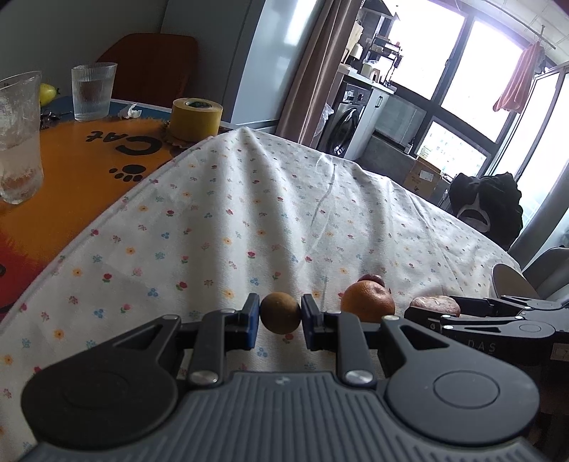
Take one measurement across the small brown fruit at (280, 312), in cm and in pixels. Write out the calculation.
Real span ≈ 2.4 cm
Endpoints: (280, 291), (280, 334)
Span in pixels = 334 - 291 = 43 px
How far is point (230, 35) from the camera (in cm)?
68.9
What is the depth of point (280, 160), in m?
0.388
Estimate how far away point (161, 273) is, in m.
0.180
